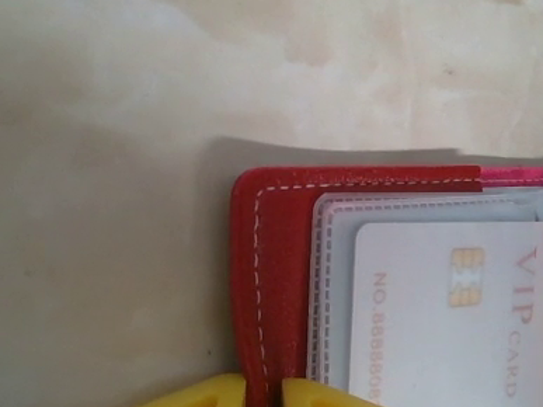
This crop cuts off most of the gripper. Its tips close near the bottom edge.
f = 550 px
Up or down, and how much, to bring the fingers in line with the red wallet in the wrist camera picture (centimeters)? up by 3.4 cm
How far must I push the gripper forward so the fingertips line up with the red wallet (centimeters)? around 1.0 cm
